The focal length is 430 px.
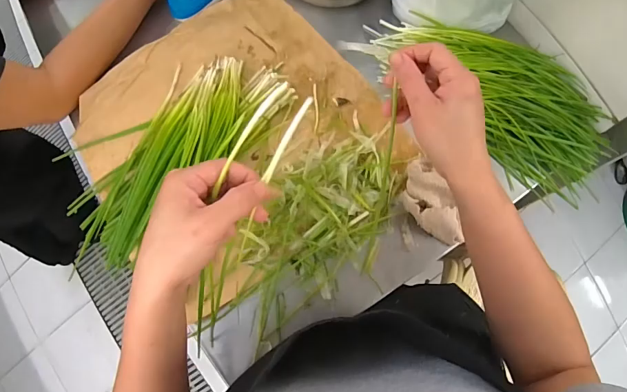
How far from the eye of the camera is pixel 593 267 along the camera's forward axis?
141.5cm

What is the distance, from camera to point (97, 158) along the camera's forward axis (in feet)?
1.624

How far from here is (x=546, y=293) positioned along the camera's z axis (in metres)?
0.293

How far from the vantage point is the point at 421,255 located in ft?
1.547

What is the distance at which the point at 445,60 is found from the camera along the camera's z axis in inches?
11.83

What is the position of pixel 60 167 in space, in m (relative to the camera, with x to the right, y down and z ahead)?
(-0.603, -0.098, 0.896)

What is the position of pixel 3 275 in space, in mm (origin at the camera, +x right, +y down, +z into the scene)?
(-1243, 247, 1348)

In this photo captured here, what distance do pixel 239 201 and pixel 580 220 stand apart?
1544mm

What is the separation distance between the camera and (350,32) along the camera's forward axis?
1.921 ft

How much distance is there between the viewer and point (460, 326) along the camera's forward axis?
451 millimetres

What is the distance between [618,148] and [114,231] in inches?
26.23

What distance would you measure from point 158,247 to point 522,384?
12.22 inches

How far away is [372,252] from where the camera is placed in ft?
1.524

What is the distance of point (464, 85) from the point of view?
0.963 ft

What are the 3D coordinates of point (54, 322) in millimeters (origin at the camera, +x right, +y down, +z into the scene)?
(-947, 416, 1287)
